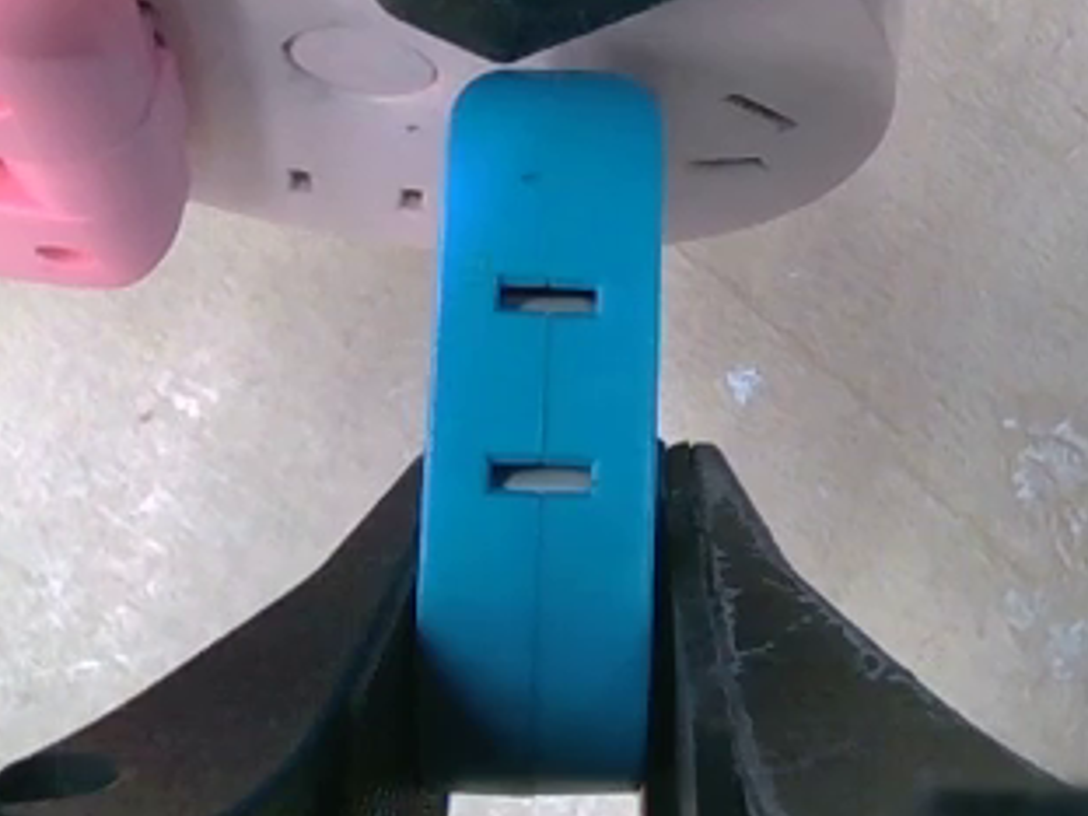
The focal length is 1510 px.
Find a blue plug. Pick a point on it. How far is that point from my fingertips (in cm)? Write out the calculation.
Where the fingertips would meet: at (575, 468), depth ≈ 14.8 cm
Blue plug: at (547, 383), depth ≈ 10.8 cm
Ahead = object depth - fingertip depth = 10.8 - 14.8 = -4.0 cm
Right of the fingertips ≈ 0.0 cm
Down from the fingertips ≈ -1.3 cm
Distance = √(ahead² + right² + down²) = √((-4.0)² + 0.0² + (-1.3)²) = 4.2 cm
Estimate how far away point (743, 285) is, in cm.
21.9
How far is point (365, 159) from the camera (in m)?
0.14
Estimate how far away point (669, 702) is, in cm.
10.7
